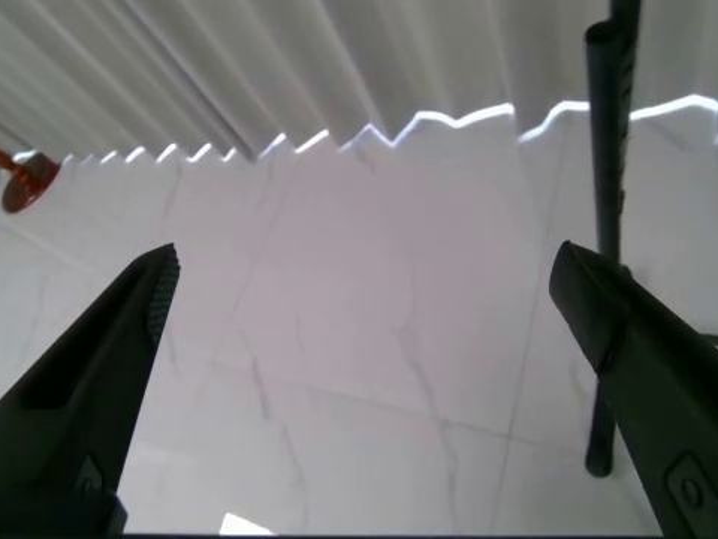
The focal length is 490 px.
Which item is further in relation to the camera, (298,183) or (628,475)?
(298,183)

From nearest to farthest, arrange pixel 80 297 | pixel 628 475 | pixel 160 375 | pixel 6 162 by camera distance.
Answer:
pixel 628 475, pixel 160 375, pixel 80 297, pixel 6 162

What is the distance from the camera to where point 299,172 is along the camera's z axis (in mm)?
1583

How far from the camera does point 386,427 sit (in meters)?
1.06

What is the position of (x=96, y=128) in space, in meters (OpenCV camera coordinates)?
(-1.064, -0.575, 1.890)

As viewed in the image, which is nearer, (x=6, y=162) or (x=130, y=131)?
(x=130, y=131)

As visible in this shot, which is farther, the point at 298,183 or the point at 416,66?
the point at 298,183

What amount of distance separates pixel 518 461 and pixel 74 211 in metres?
1.99

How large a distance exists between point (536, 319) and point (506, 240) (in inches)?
8.43

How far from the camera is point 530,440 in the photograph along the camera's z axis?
94.7cm

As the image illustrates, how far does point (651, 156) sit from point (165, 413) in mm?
1368

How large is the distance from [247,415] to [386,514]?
426mm

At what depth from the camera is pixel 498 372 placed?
3.395 feet

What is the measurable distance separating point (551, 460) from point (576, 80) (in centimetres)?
84.3

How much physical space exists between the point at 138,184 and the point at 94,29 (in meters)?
0.68

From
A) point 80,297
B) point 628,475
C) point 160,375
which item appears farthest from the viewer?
point 80,297

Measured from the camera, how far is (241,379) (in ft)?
4.14

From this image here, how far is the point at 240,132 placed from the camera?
1606 millimetres

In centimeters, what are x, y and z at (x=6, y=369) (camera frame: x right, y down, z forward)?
(-127.7, 36.2, 165.8)

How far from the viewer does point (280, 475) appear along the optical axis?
1.09 m

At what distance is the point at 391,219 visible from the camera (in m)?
1.34

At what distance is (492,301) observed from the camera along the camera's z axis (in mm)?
1111

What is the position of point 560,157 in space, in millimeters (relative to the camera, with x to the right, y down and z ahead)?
(494, -274, 1222)
